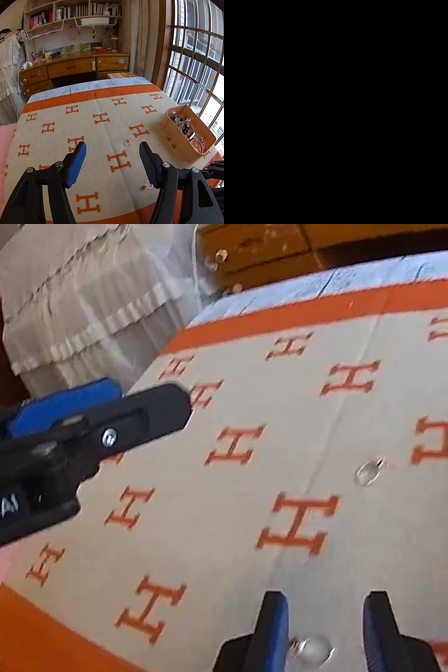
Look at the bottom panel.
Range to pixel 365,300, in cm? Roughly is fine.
~44 centimeters
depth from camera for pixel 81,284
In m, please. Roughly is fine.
~1.55 meters
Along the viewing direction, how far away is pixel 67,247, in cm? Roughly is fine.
~159 centimeters
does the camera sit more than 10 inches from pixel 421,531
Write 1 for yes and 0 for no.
0
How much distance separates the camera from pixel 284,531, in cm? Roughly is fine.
~26 centimeters
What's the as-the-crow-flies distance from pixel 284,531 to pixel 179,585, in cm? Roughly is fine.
~8 centimeters
